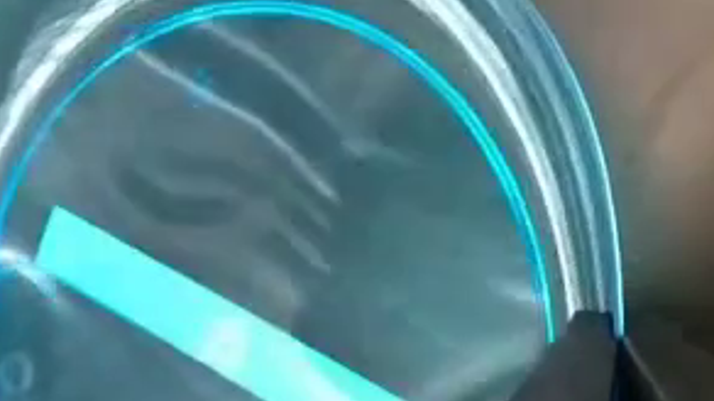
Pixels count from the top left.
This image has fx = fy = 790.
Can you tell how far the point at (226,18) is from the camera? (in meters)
I'd say 0.141 m.

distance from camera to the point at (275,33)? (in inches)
It's 5.4 in away.

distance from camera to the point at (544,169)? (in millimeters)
That's 119 mm.

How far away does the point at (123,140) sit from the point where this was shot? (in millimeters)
Looks like 151 mm.

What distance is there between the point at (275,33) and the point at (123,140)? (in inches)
I'd say 1.4 in.

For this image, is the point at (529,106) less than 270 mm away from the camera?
yes

